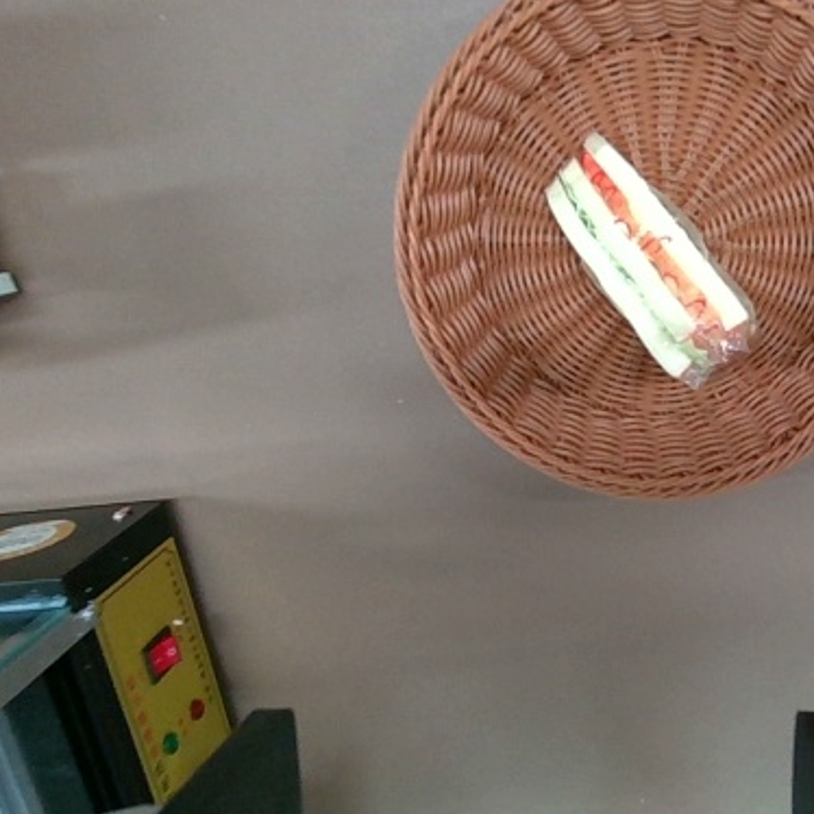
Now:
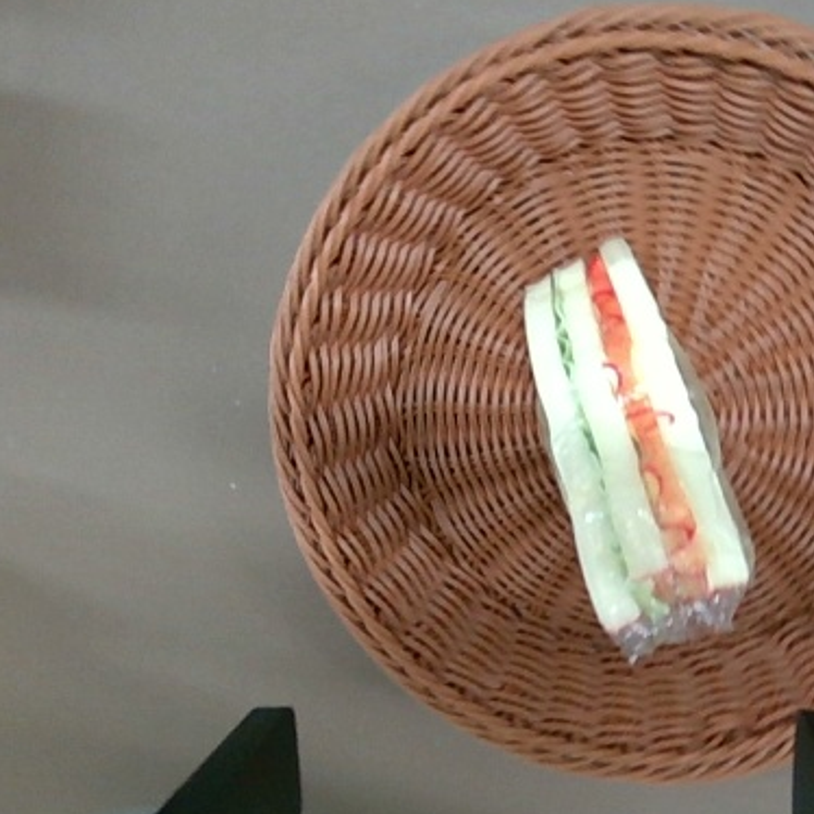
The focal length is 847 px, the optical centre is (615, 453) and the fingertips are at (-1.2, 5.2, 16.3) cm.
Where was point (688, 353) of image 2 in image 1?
[667, 193]
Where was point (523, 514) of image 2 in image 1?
[598, 345]
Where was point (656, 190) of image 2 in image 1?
[606, 89]
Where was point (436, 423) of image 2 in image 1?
[519, 306]
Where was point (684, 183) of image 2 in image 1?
[623, 77]
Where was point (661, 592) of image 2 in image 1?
[699, 343]
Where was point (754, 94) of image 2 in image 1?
out of view
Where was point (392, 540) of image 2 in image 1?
[521, 393]
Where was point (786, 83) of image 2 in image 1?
out of view
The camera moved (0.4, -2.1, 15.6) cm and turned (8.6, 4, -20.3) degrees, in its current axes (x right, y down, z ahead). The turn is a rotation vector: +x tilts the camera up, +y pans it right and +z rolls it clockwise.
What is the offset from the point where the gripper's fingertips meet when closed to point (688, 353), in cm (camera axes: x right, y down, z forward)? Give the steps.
In image 1: (667, 193)
Lens distortion: small, but the shift is too small to rely on once the turn is undone
Depth ≈ 34.6 cm
Right of the camera = (x - centre x) · depth / focal length = (688 - 615) · 34.6 / 847 = 3.0 cm
Down from the camera = (y - centre y) · depth / focal length = (353 - 453) · 34.6 / 847 = -4.1 cm
Offset = (right, down, depth) - fingertips = (3.0, -4.1, 34.6) - (-1.2, 5.2, 16.3) = (4.2, -9.3, 18.3) cm
Is that point where the fingertips would close? no
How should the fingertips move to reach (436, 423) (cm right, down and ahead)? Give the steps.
In image 1: (519, 306)
Lens distortion: small
Corrected for the turn = (519, 306) rotated by (-8.6, -4, 20.3) degrees = (496, 397)
Shift in x = 496 - 436 = 60 px
Pixels from centre = 496 - 615 = -119 px
Depth = (focal length · move right - pixels from centre · move ahead) / shift = (847 · 0.4 - (-119) · 15.6) / 60 = (338.8 - (-1856.4)) / 60 = 2195.2 / 60 = 36.6 cm
Right of the camera = (x - centre x) · depth / focal length = (436 - 615) · 36.6 / 847 = -7.7 cm
Down from the camera = (y - centre y) · depth / focal length = (423 - 453) · 36.6 / 847 = -1.3 cm
Offset = (right, down, depth) - fingertips = (-7.7, -1.3, 36.6) - (-1.2, 5.2, 16.3) = (-6.5, -6.5, 20.3) cm
Is that point where the fingertips would close? no
